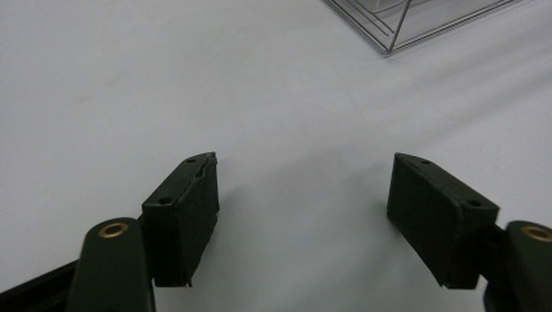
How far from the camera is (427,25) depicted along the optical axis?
0.531 ft

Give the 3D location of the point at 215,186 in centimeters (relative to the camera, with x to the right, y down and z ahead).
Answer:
(-2.0, 1.0, 9.1)

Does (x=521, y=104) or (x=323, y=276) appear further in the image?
(x=521, y=104)

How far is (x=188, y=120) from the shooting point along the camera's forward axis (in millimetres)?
130

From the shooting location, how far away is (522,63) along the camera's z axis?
0.480ft

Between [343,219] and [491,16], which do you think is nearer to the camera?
[343,219]

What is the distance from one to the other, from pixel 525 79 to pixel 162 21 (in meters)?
0.20

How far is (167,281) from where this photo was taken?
0.07m

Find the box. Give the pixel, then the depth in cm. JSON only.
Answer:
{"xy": [417, 20], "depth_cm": 16.4}

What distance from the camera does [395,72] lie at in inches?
5.67

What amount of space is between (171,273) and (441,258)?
65 millimetres

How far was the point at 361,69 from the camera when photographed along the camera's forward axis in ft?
0.47

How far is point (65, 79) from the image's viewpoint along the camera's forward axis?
14.5cm

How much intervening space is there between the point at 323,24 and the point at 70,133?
143 millimetres

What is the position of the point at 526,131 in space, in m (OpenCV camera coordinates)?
(0.111, -0.011, 0.124)

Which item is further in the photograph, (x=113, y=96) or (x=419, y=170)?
(x=113, y=96)

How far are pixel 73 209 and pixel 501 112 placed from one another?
18.9 cm

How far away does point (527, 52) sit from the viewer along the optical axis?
0.492ft
